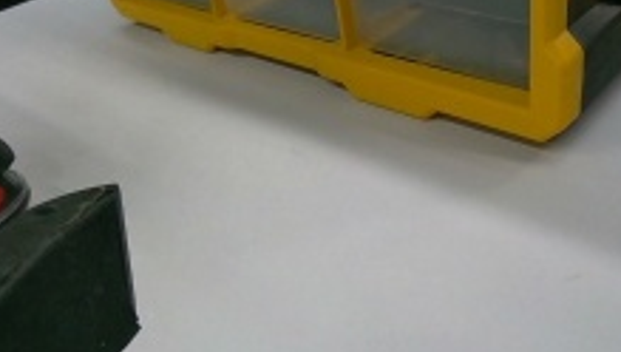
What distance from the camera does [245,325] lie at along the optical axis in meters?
0.230

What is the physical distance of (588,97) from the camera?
27.8cm

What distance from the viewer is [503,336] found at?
0.202m

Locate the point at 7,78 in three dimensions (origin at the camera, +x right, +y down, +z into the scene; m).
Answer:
(-0.223, -0.073, 0.479)

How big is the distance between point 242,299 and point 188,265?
0.113 ft

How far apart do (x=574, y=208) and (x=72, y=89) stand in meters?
0.342

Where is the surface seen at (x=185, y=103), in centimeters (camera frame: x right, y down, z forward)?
(-7.6, -4.5, 39.0)

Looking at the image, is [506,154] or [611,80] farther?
[611,80]

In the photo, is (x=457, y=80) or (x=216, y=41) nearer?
(x=457, y=80)

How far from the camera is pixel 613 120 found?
29.2 centimetres

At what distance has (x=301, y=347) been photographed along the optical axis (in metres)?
0.216

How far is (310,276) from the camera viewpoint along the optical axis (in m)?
0.244

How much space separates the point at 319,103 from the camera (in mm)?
359

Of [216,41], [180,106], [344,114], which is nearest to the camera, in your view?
[344,114]

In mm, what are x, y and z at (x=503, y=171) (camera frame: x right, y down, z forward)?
(88, -2, 275)

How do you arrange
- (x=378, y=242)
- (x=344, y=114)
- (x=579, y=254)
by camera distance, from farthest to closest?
(x=344, y=114), (x=378, y=242), (x=579, y=254)

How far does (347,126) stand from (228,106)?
8.4cm

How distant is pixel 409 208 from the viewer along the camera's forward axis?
0.267m

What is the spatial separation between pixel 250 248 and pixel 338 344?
0.222 feet

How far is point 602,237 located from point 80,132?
11.72 inches

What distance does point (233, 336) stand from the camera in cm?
22.7

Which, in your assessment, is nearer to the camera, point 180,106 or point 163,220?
point 163,220

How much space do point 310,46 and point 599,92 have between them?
16.6 cm
